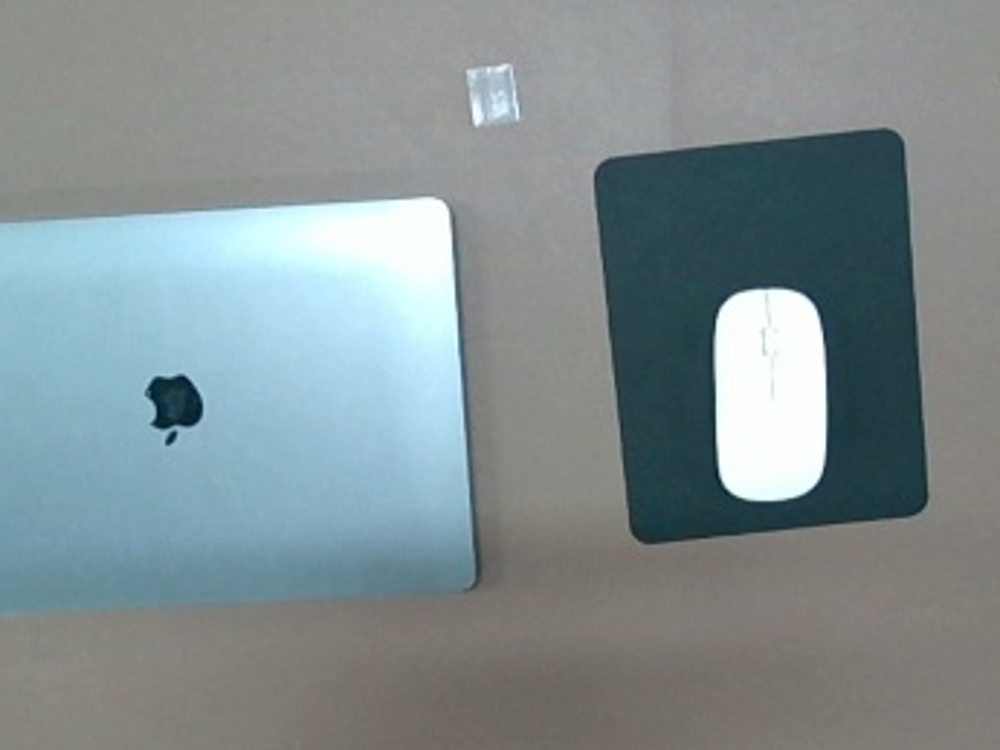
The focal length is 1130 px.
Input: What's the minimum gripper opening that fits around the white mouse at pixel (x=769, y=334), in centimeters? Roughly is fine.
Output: Something like 6 centimeters.
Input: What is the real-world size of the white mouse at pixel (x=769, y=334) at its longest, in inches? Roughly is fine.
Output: Roughly 4 inches.
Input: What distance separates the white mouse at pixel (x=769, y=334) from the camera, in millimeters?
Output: I'd estimate 592 millimeters.
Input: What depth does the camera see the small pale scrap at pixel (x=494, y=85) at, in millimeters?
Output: Close to 579 millimeters.
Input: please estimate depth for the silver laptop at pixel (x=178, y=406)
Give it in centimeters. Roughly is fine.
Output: Its depth is about 60 centimeters.
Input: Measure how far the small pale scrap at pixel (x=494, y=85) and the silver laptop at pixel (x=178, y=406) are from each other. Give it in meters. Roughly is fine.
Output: Estimated: 0.24 meters.
